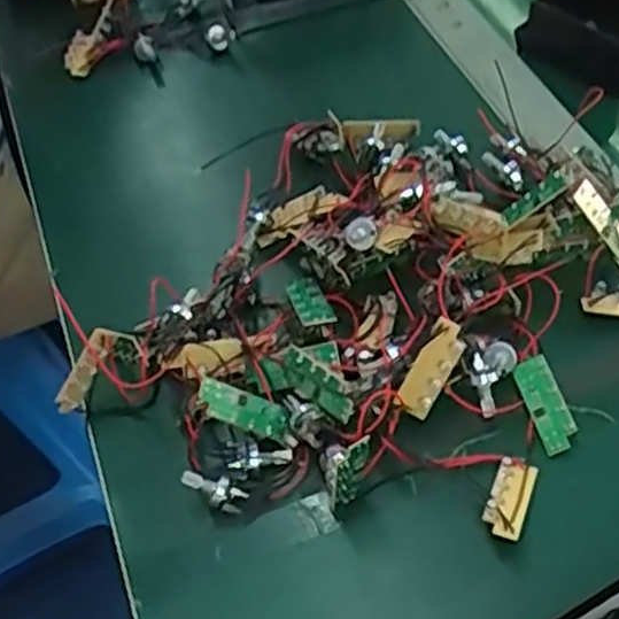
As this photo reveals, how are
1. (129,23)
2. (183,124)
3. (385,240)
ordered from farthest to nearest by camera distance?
(129,23), (183,124), (385,240)

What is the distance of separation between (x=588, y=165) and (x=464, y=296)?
0.129 metres

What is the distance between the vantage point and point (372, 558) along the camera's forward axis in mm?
362

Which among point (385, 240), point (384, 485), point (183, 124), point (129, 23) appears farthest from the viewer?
point (129, 23)

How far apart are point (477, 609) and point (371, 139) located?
28.9 centimetres

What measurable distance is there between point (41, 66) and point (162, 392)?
0.292m

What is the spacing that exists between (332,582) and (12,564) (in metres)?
0.825

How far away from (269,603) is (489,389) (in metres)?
0.142

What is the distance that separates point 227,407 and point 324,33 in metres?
0.350

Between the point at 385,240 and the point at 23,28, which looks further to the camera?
the point at 23,28

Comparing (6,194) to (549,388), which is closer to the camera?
(549,388)

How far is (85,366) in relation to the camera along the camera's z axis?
0.407m

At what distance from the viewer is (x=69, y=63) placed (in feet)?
1.994

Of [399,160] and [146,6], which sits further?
[146,6]

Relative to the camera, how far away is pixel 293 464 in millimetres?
390

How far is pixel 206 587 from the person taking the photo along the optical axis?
365mm

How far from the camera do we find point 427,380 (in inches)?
15.06

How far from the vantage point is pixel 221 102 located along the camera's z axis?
22.85 inches

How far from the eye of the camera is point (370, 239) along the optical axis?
422 mm

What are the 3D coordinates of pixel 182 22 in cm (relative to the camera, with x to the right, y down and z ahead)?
(-9.6, -21.8, 64.4)

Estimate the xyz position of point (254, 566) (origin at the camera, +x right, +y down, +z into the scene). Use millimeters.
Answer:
(-25, 116, 367)

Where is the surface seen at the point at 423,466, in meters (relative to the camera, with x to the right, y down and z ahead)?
(0.054, 0.075, 0.386)

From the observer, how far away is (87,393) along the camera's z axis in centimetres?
41.9
